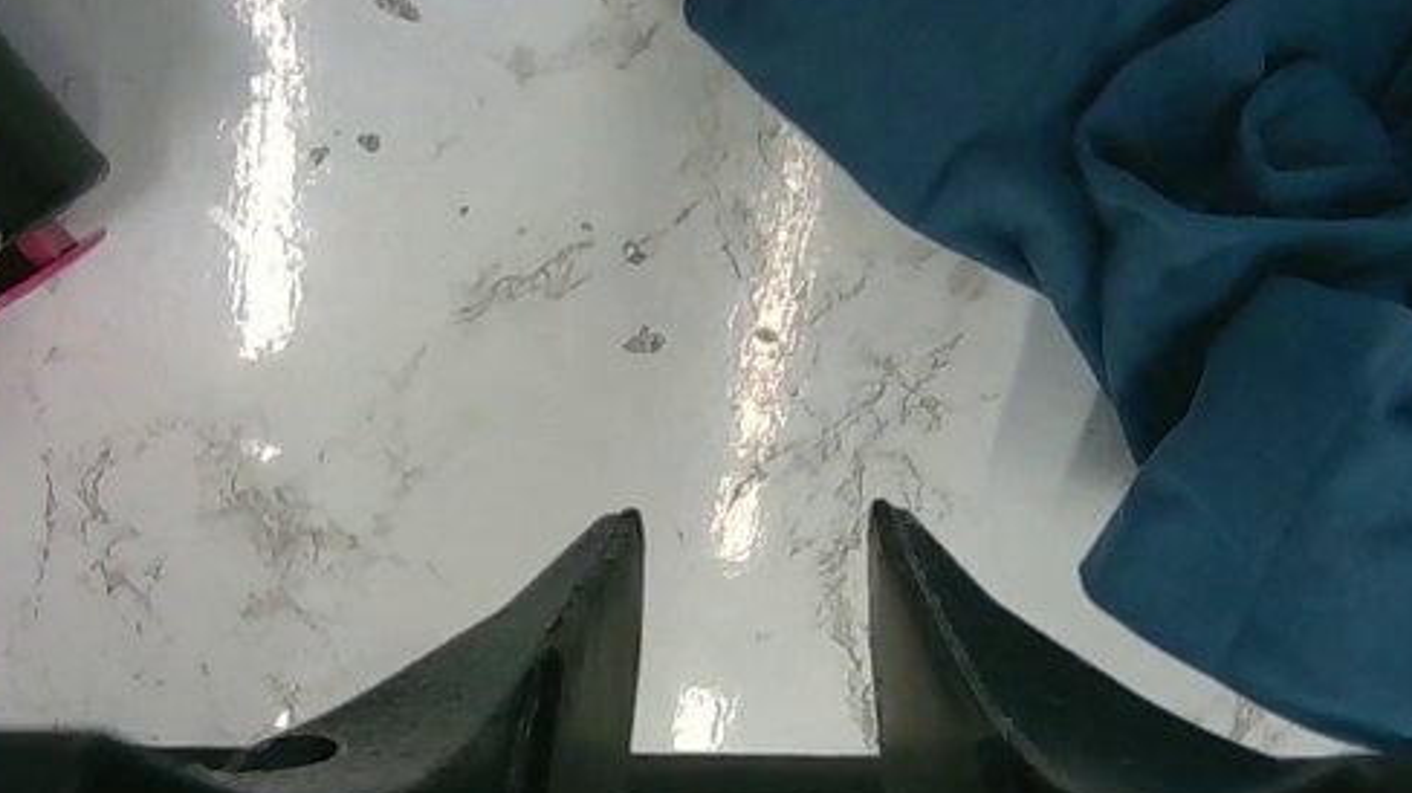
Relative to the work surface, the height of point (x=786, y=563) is zero centimetres.
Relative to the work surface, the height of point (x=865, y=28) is three centimetres.
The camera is twenty-nine centimetres above the work surface.
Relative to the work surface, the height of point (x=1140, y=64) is two centimetres.
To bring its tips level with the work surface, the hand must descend sixteen centimetres.
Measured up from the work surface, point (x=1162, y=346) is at three centimetres.
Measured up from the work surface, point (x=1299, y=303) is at seven centimetres.
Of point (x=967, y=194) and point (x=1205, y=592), point (x=1205, y=592) is higher.
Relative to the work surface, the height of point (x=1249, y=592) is eight centimetres.
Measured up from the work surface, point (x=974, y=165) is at two centimetres.
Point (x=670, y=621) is zero centimetres above the work surface.
